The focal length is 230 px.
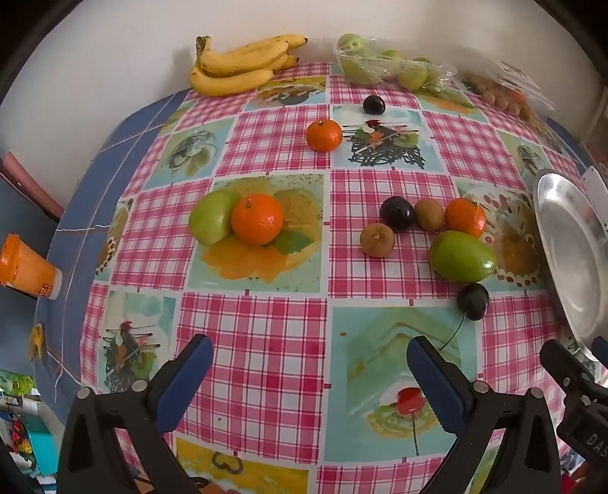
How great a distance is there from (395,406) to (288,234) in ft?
0.511

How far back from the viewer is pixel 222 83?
28.5 centimetres

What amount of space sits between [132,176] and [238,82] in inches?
8.99

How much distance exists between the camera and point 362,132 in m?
0.228

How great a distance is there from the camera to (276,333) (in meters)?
0.161

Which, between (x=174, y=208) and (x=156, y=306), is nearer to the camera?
(x=156, y=306)

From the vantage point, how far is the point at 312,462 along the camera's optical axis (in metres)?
0.122

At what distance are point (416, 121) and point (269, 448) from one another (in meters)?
0.368

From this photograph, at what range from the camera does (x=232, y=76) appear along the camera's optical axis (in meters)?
0.281

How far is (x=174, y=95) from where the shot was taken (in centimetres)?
37.0

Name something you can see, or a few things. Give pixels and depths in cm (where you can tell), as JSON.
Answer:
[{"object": "tangerine", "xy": [258, 219], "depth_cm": 16.4}, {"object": "stemmed plum", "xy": [472, 301], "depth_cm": 13.6}, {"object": "orange-capped bottle", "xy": [27, 266]}, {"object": "green fruit", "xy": [210, 220], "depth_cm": 17.0}, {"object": "green mango", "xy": [463, 256], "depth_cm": 13.4}, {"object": "empty steel bowl", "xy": [546, 228]}]

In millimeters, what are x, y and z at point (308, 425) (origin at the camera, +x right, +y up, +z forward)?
(0, -109, 134)

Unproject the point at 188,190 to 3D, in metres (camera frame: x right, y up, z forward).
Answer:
(-0.133, 0.085, 0.225)

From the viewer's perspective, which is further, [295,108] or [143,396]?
[295,108]

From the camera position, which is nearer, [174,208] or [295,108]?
[174,208]

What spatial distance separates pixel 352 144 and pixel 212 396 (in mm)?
269

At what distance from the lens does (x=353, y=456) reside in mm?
121

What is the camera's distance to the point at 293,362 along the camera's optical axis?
15.3 centimetres
